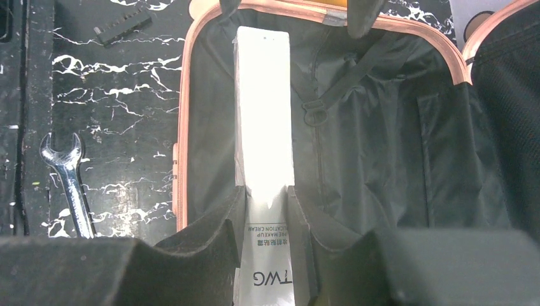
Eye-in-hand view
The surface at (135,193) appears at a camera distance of 368 mm.
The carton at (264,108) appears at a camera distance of 159 mm.
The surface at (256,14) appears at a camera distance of 346 mm.
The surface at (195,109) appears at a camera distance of 320 mm.
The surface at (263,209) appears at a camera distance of 140 mm.
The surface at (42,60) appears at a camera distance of 365 mm.
